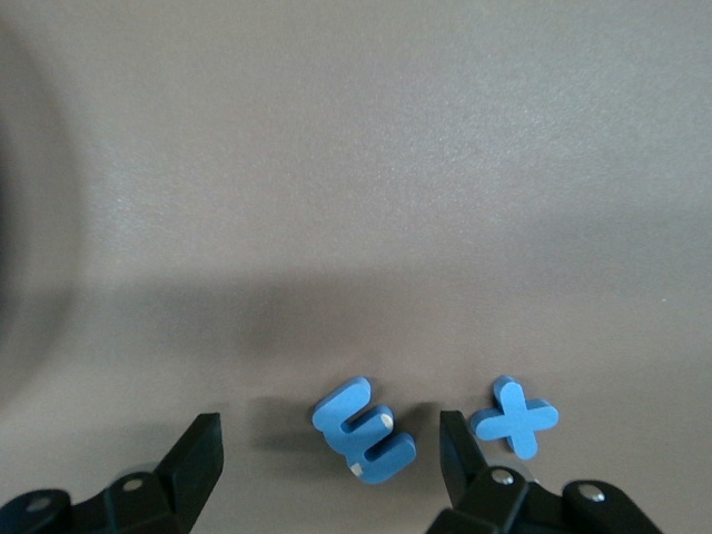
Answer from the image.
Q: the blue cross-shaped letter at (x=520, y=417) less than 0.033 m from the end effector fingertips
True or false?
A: False.
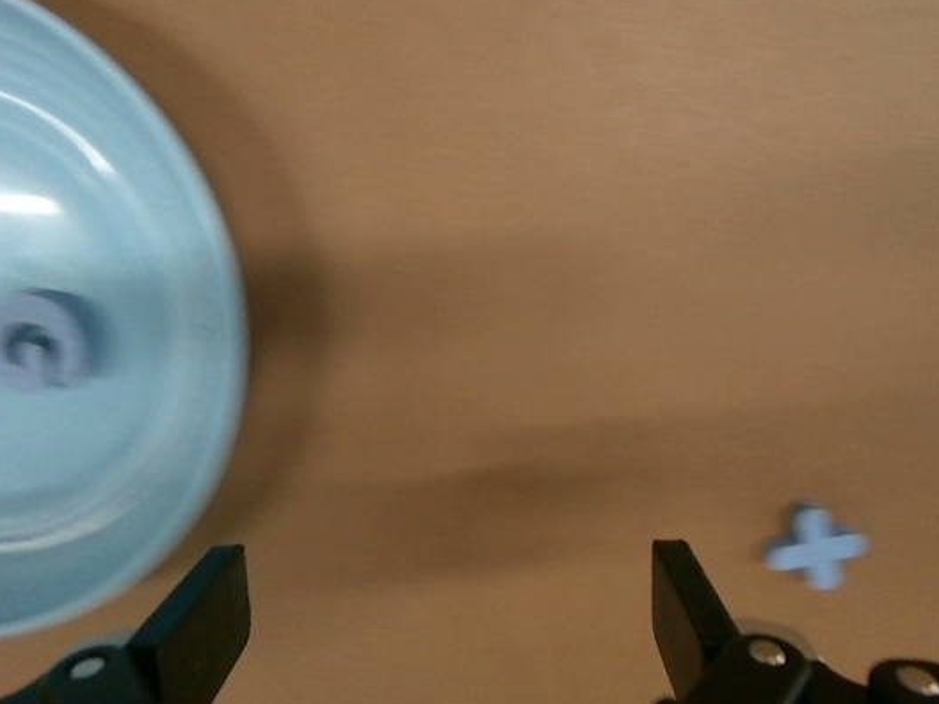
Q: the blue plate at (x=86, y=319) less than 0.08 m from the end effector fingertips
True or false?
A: False.
